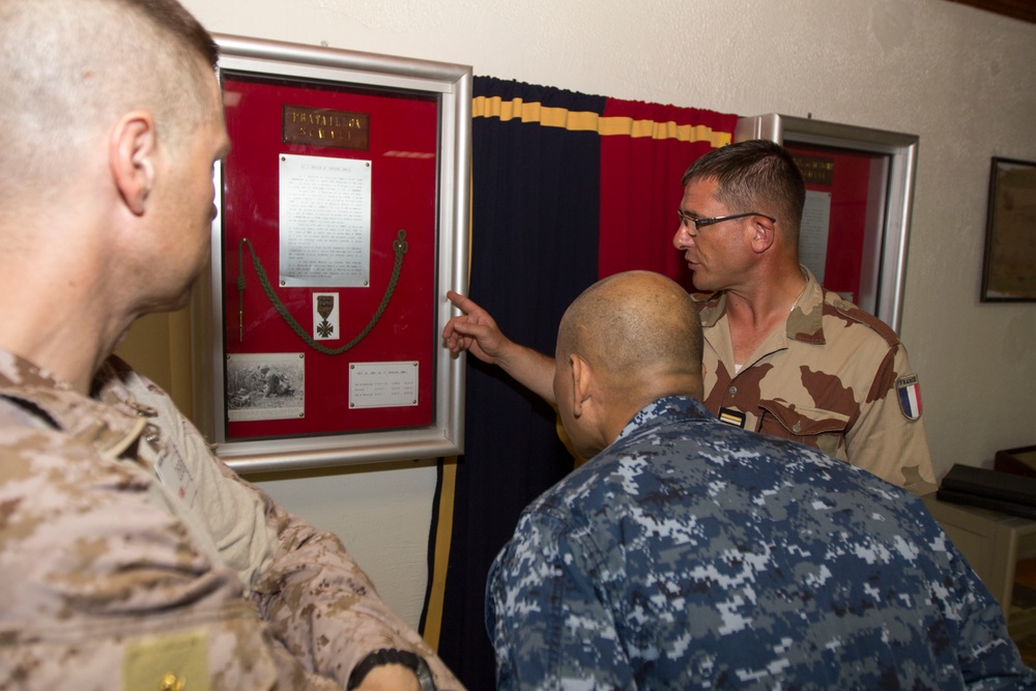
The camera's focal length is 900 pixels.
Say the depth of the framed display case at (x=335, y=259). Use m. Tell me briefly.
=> Estimated at 1.50 m.
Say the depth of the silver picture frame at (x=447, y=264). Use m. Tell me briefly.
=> Somewhere near 1.56 m.
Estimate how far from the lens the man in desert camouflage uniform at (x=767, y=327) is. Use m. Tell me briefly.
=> 1.69 m or so.
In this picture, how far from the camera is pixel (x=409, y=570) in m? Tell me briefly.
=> 1.69 m.
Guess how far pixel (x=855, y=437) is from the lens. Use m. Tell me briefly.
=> Roughly 1.62 m.
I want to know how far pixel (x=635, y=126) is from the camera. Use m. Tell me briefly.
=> Looks like 1.72 m.
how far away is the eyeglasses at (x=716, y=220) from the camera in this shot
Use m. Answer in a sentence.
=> The eyeglasses at (x=716, y=220) sit about 1.63 m away.
